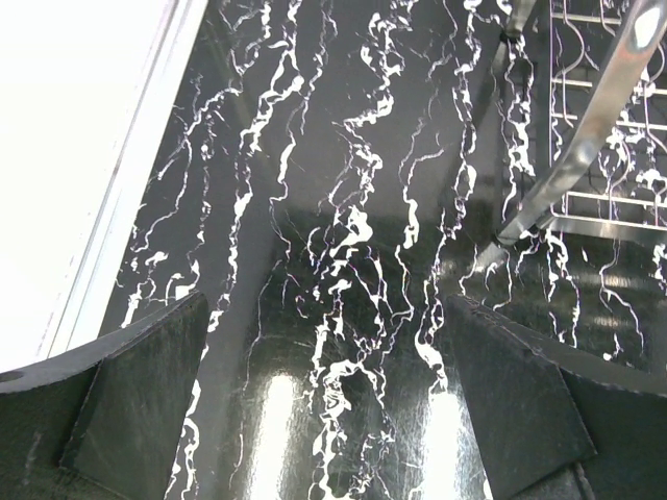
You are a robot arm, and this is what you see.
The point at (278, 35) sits 50 cm from the camera.
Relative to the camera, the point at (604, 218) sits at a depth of 40 cm.
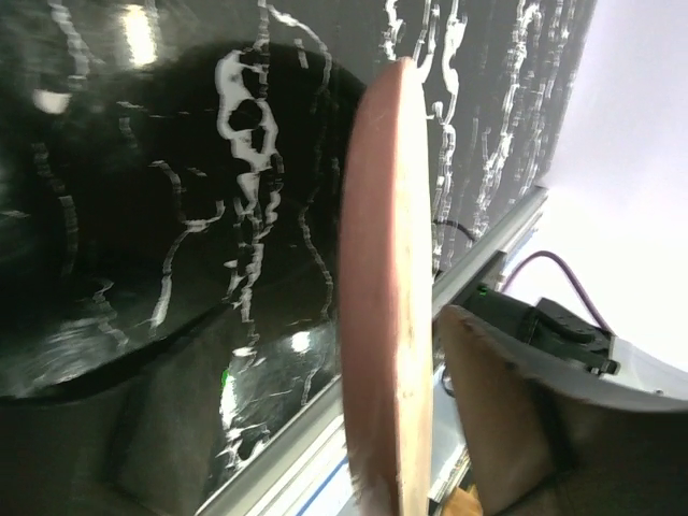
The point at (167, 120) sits 13 cm from the camera.
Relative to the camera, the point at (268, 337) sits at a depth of 21 cm.
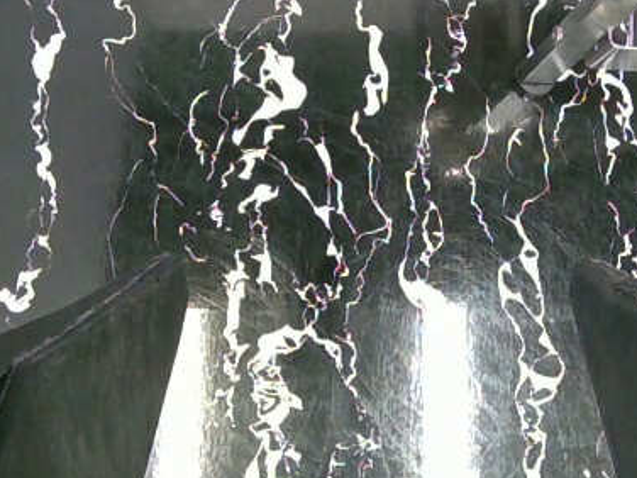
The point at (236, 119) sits 36 cm from the camera.
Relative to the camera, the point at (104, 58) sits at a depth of 36 cm.
